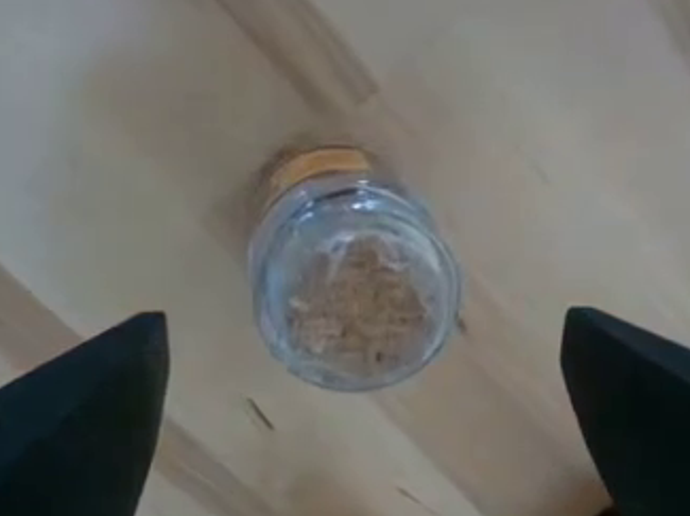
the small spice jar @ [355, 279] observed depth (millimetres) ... 121
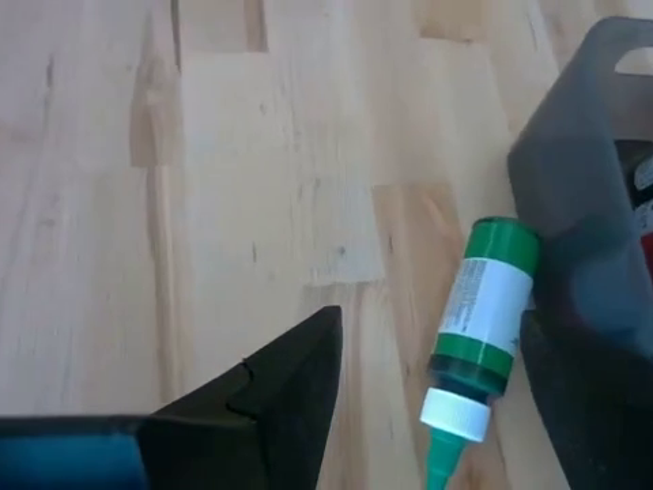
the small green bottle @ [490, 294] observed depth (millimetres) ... 189
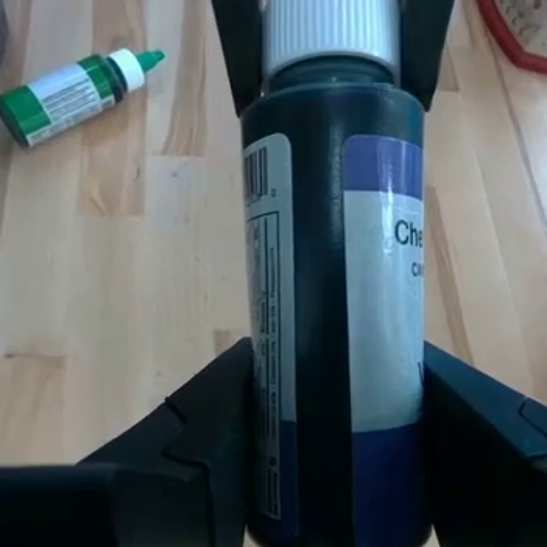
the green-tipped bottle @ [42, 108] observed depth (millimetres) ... 324
